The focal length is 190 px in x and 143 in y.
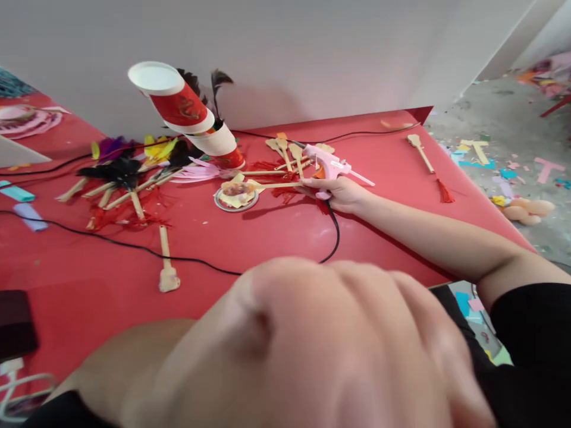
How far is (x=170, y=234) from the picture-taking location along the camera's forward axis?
0.44m

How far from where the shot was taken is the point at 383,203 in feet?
0.98

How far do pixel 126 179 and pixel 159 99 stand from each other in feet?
0.97

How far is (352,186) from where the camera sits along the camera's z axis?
32.2cm

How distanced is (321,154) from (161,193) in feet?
1.21

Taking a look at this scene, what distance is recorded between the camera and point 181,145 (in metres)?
0.49

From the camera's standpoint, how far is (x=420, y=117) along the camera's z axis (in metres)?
0.81

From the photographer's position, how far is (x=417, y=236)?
27.6 centimetres

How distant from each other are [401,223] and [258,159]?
14.94 inches

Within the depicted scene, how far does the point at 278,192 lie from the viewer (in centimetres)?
42.7

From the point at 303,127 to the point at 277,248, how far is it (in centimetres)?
43.6

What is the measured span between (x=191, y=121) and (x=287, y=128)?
0.28 m

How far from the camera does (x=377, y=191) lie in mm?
399

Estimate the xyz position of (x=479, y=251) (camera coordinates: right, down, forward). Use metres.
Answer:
(0.278, 0.072, 0.226)

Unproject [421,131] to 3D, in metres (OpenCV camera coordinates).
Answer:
(0.358, -0.293, 0.447)

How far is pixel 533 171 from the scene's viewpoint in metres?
1.05

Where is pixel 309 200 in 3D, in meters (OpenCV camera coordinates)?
(0.053, -0.039, 0.409)
